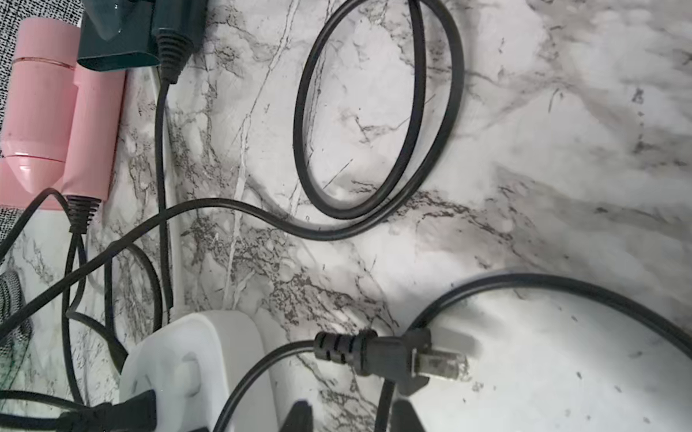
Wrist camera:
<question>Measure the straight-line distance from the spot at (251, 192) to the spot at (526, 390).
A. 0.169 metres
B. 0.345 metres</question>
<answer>A</answer>
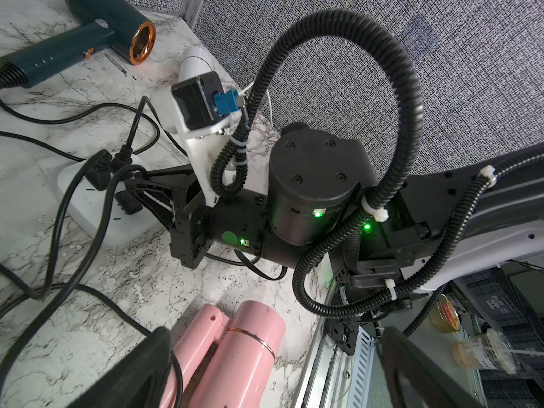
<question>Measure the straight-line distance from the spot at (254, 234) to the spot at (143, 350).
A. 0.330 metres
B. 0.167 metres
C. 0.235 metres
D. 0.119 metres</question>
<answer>D</answer>
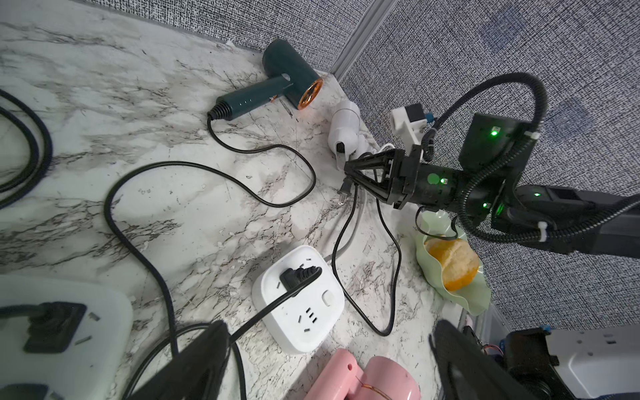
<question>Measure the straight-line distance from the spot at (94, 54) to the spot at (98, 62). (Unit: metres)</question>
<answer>0.011 metres.</answer>
